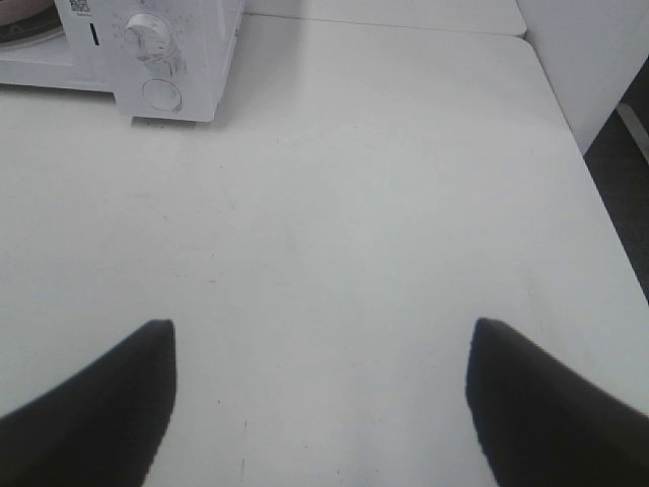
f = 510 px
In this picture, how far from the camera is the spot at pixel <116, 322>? approx. 38.0 cm
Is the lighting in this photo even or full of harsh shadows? The lighting is soft and fairly even, without harsh shadows on the white surface.
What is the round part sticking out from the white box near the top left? a white knob
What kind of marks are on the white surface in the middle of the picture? small dark specks and faint smudges
